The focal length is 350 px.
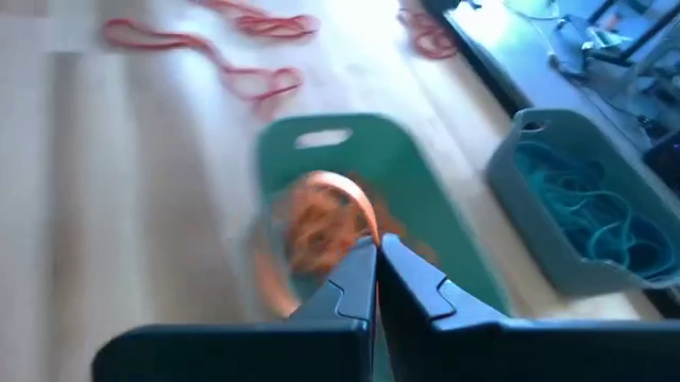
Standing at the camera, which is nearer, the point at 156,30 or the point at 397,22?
the point at 156,30

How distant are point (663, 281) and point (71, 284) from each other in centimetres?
34.9

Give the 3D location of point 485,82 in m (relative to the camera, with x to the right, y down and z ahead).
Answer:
(0.162, -0.127, 0.402)

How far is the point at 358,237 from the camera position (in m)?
0.208

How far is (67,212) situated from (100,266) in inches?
1.51

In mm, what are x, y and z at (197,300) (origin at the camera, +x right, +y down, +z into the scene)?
(-80, 59, 184)

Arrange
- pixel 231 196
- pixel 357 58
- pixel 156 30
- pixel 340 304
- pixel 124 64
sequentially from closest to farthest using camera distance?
1. pixel 340 304
2. pixel 231 196
3. pixel 124 64
4. pixel 156 30
5. pixel 357 58

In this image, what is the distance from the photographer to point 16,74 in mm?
224

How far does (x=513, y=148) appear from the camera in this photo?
0.272m

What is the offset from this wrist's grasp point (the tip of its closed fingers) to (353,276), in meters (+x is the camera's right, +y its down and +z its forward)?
(-0.009, 0.000, -0.034)

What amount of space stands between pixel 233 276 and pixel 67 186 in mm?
108

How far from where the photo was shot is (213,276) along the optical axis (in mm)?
193

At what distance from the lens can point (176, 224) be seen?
0.203 metres

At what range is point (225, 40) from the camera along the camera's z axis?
0.306 meters

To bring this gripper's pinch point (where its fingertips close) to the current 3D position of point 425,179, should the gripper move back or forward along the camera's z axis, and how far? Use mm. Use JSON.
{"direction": "forward", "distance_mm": 106}

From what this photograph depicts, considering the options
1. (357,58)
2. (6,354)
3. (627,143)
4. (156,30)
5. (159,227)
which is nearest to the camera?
(6,354)

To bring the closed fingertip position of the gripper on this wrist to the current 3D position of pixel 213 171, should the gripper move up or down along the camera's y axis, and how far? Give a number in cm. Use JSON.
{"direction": "up", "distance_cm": 3.1}

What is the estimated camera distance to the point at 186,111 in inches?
9.85

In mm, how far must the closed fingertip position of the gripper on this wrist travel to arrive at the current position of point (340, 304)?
48

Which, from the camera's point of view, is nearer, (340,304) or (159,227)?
(340,304)

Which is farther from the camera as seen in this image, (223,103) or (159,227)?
(223,103)

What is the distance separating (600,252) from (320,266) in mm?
214

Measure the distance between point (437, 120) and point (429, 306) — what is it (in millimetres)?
300

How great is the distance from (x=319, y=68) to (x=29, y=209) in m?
0.239

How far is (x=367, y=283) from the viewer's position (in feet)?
0.234

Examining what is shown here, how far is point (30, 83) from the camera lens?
0.733ft

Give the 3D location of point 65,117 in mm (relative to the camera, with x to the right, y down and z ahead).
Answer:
(-180, -47, 218)
